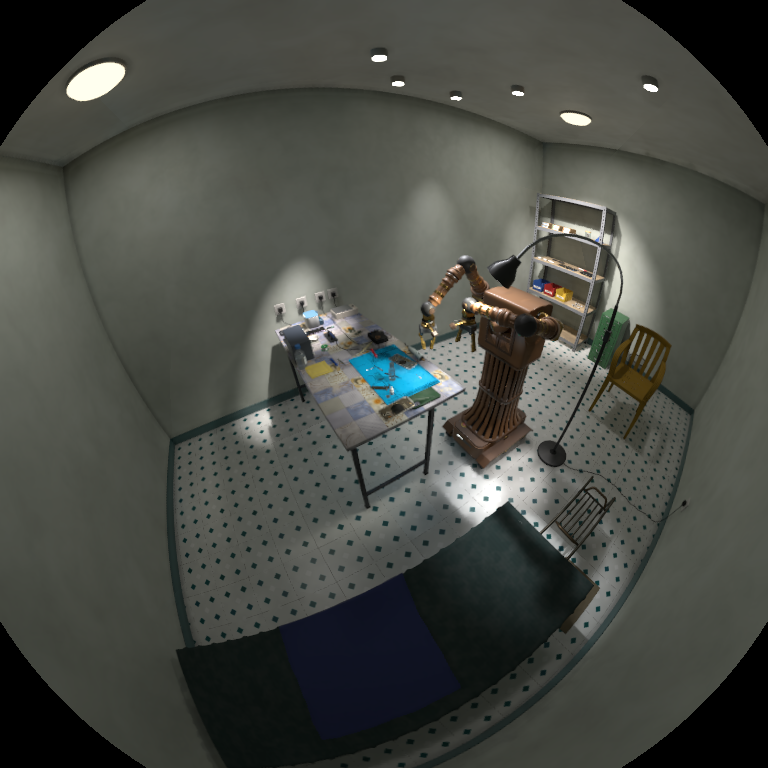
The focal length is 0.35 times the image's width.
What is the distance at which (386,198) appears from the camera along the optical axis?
73.37 inches

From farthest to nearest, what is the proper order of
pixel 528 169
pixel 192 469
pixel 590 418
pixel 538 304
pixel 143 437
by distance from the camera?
pixel 528 169, pixel 590 418, pixel 192 469, pixel 143 437, pixel 538 304

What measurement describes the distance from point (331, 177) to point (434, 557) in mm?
2429

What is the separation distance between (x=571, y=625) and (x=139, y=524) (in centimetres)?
253.7

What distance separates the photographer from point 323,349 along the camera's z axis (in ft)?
5.462

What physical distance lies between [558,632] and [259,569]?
173.9 cm

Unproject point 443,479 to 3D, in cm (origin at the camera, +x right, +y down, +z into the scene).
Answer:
(39.5, 63.4, 170.3)

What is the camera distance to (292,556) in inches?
51.85

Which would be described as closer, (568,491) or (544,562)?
(544,562)

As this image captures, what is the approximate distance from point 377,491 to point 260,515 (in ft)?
2.644

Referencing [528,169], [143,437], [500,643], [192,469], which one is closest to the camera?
[500,643]

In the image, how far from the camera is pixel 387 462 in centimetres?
184.6

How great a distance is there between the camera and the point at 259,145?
3.901 feet

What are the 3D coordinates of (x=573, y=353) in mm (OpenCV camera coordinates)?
(2334, -376, 2776)

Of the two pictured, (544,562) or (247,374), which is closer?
(544,562)

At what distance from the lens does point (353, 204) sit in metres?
1.777

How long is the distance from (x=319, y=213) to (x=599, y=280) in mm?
3023

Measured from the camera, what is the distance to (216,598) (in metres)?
1.038

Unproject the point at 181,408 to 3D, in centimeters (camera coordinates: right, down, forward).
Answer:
(-175.0, 21.2, 189.4)

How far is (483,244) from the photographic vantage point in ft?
8.552

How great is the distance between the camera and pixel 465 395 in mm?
2336

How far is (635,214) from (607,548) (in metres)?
3.257

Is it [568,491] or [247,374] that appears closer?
[568,491]
